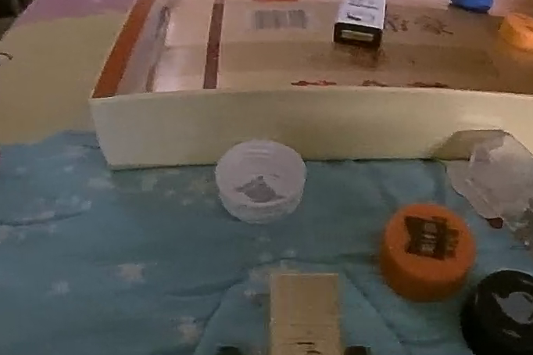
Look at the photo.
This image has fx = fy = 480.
Q: If the image were cropped to keep only x >= width / 2, would the orange cap near [428, 243] be cut out?
A: no
Q: After rotating the photo 90 degrees clockwise, is the orange cap near [428, 243] higher or lower than the white cap near [259, 176]?
A: lower
